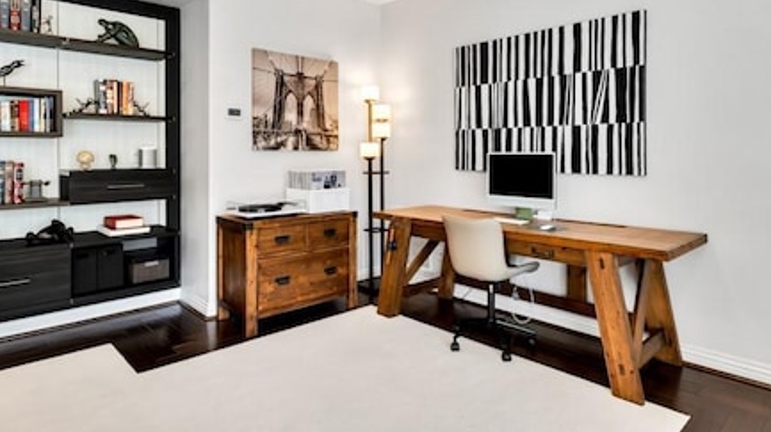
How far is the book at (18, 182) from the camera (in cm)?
323.0
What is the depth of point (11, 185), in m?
3.19
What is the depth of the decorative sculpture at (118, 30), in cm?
364.3
